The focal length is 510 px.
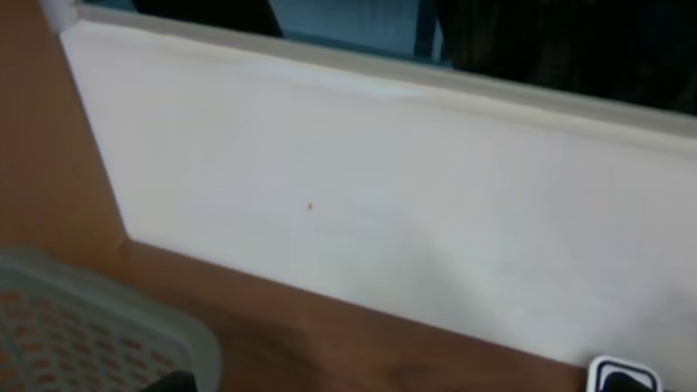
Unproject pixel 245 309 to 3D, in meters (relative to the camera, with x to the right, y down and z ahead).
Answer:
(-0.156, 0.175, 0.791)

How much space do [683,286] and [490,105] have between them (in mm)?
322

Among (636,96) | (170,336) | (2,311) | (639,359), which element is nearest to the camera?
(170,336)

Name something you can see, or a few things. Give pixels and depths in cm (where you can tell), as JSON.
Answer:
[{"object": "grey mesh basket", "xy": [16, 328]}, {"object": "white wall", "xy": [485, 235], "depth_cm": 63.6}]

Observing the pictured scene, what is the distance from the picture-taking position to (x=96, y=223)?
2.786ft

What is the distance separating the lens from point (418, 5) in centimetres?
57.4

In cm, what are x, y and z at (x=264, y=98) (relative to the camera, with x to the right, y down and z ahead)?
(-10.2, -12.0, 64.7)

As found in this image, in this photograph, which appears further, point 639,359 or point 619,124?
point 639,359

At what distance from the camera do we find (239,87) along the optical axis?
0.652 meters

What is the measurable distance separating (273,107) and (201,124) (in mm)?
121

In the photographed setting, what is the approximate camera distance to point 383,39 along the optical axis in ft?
2.005

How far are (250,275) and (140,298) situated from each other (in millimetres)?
419

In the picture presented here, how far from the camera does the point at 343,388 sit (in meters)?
0.680

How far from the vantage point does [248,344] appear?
73.8 centimetres

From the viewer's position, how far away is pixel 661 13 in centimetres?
49.1

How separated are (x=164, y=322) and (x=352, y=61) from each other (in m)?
0.357

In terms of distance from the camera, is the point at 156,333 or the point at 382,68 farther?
the point at 382,68

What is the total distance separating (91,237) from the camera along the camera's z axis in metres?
0.845
